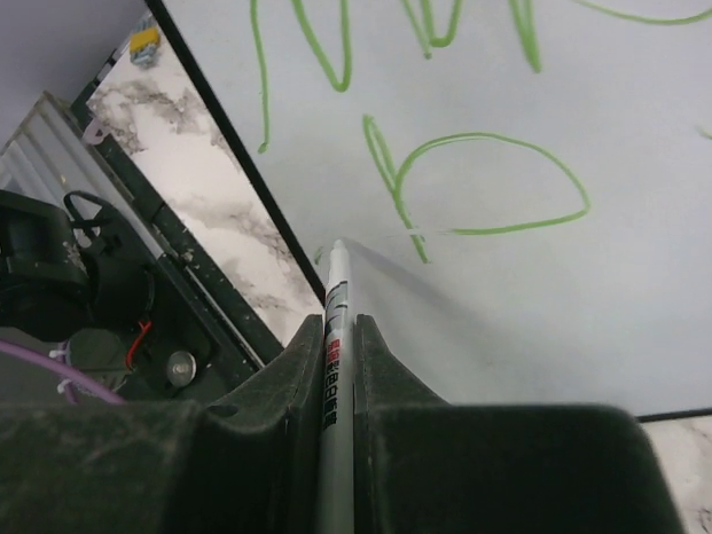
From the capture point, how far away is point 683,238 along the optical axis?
169 millimetres

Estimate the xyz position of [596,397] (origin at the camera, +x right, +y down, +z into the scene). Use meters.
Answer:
(0.125, 0.068, 0.230)

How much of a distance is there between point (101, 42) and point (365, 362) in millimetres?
573

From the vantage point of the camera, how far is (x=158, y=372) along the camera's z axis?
0.39m

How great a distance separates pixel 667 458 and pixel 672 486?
14 mm

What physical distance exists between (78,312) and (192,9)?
0.871 ft

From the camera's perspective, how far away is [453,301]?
0.20 m

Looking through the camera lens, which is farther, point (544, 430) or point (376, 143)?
point (376, 143)

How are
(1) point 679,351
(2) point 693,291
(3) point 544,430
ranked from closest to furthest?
1. (3) point 544,430
2. (2) point 693,291
3. (1) point 679,351

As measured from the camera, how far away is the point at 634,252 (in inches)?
6.92

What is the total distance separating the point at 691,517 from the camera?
240 millimetres

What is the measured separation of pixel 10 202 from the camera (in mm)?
292

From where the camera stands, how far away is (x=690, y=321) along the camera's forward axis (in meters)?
0.19

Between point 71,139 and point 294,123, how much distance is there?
1.481 feet

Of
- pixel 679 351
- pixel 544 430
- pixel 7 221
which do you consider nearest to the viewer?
pixel 544 430

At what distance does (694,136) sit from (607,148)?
0.089 feet

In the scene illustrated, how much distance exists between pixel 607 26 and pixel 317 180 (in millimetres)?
104

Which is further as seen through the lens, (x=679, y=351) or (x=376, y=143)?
(x=679, y=351)

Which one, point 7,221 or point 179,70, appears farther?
point 179,70

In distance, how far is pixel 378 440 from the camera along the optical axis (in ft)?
0.11

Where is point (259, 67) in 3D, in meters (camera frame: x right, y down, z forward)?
(-0.031, -0.065, 0.147)

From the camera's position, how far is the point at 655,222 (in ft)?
0.55

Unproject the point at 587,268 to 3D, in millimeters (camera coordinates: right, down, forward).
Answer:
(95, 1, 183)
